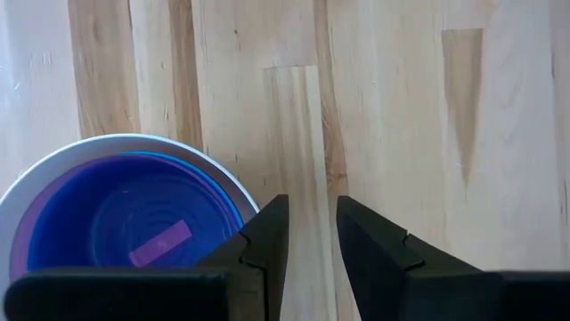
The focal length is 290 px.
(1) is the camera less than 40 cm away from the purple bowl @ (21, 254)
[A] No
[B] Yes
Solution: [B]
